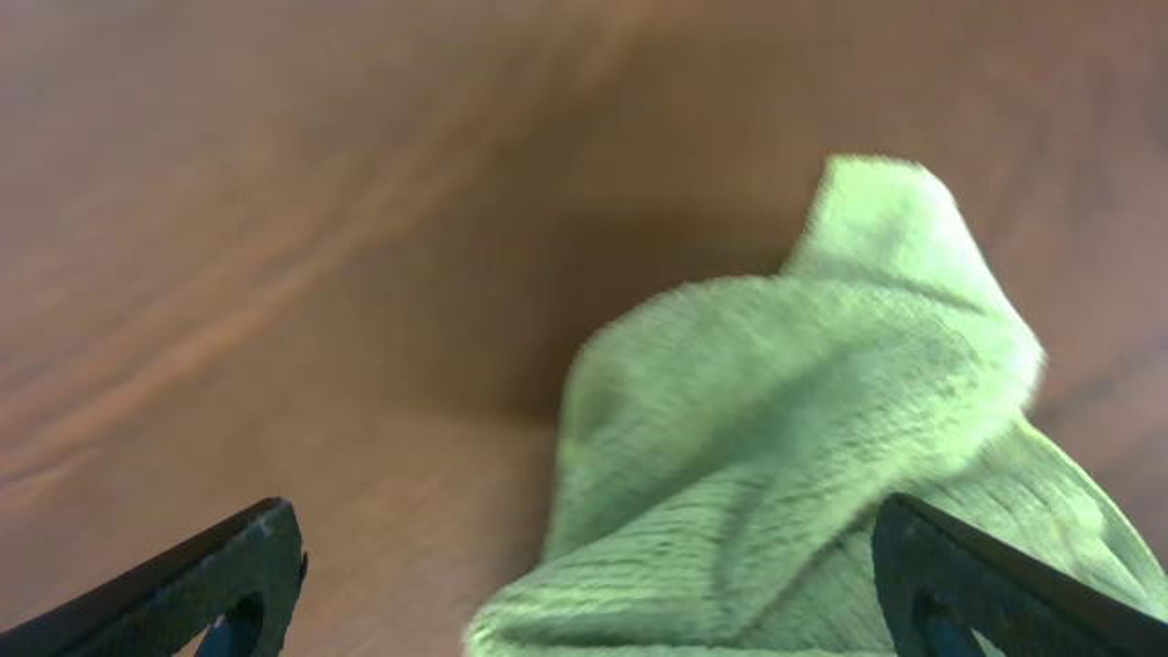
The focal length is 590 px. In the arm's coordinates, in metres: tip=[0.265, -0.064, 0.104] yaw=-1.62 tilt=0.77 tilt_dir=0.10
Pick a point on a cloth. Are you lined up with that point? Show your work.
Cloth: pixel (792, 393)
Spot straight below the gripper: (615, 539)
Error right in the image: about 0.052 m
Error up in the image: about 0.041 m
Image right, in the arm's axes = (cos(yaw), sin(yaw)) = (cos(-1.62), sin(-1.62)) = (-0.049, -0.999)
Image up, in the arm's axes = (-sin(yaw), cos(yaw)) = (0.999, -0.049)
Move = error right * image right + error up * image up = 0.052 * (-0.049, -0.999) + 0.041 * (0.999, -0.049) = (0.038, -0.054) m
Target = tip + move = (0.265, -0.064) + (0.038, -0.054) = (0.303, -0.118) m
Distance to move = sqrt(0.038^2 + (-0.054)^2) = 0.066 m
Lined up (within 0.02 m)? 0.066 >= 0.02, so no
